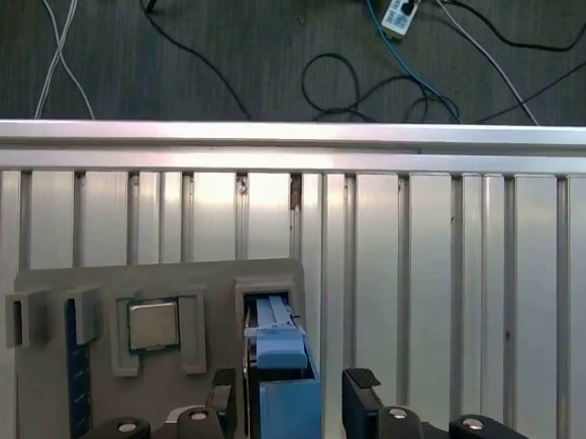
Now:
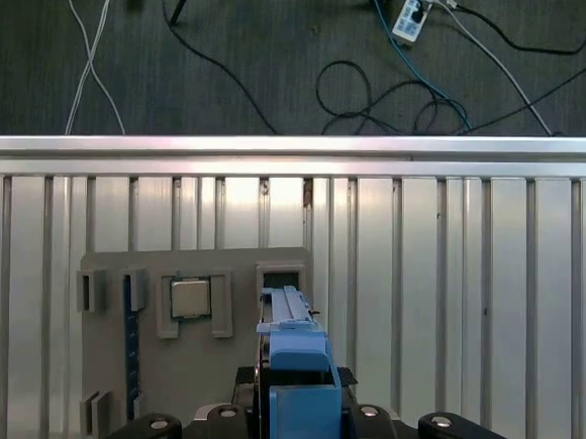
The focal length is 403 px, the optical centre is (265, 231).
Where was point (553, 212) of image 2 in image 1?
out of view
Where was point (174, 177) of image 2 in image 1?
[130, 171]
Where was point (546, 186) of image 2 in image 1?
[579, 184]
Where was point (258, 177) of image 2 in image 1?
[234, 172]
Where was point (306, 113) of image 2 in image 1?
[291, 108]
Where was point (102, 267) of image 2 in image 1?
[41, 288]
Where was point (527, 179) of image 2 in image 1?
[558, 176]
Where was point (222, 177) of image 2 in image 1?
[191, 172]
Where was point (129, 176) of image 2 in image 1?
[74, 170]
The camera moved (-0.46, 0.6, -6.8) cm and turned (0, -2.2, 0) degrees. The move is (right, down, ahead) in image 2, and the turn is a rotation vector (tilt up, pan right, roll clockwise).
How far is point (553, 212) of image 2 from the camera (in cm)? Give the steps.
In image 1: out of view, so can't triangulate
Estimated depth ~ 35.8 cm
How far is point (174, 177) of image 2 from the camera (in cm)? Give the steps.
In image 1: (130, 171)
Lens distortion: small
With the camera's turn undone = (130, 171) rotated by (0, 2.2, 0) degrees = (147, 172)
Disparity in x = 147 - 174 = -27 px
Pixels from centre = 147 - 265 = -118 px
Depth = (focal length * move right - pixels from centre * move ahead) / disparity = (403 * (-0.46) - (-118) * (-6.8)) / (-27) = (-185.38 - 802.4) / (-27) = -987.78 / (-27) = 36.6 cm
